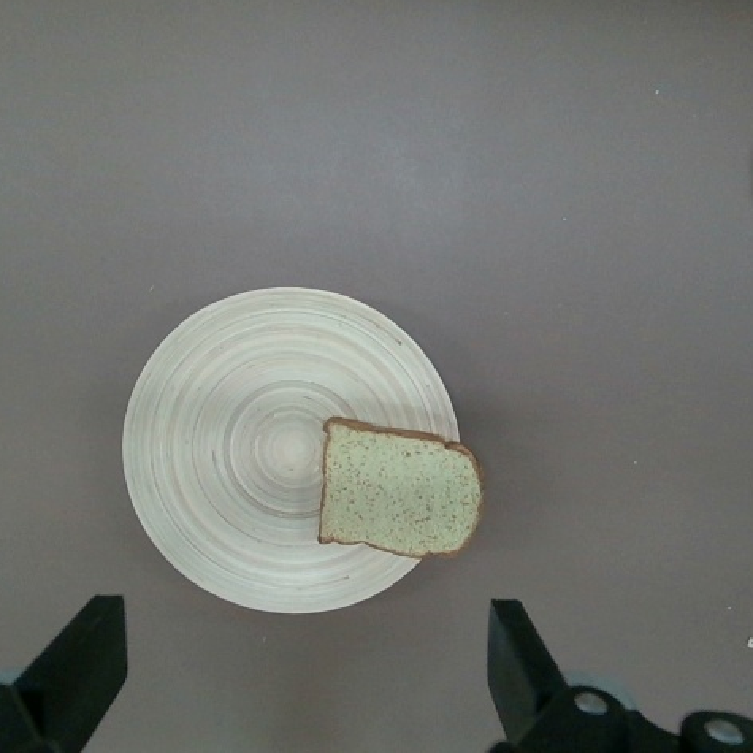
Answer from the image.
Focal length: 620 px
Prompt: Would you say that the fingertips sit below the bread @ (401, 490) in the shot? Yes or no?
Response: Yes.

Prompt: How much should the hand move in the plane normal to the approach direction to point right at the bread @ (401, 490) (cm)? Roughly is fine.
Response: Move 6cm right and 7cm down.

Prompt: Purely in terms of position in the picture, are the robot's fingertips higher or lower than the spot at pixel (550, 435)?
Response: The robot's fingertips are lower in the picture.

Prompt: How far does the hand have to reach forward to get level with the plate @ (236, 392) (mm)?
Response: That'd be 394mm.

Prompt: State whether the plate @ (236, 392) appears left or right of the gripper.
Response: Left, as far as I can tell.

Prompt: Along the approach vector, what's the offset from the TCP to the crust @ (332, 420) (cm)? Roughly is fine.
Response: 39cm ahead.

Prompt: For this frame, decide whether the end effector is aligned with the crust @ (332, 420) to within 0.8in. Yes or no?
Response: yes

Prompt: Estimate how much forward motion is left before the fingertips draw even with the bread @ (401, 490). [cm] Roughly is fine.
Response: About 36cm, forward only.

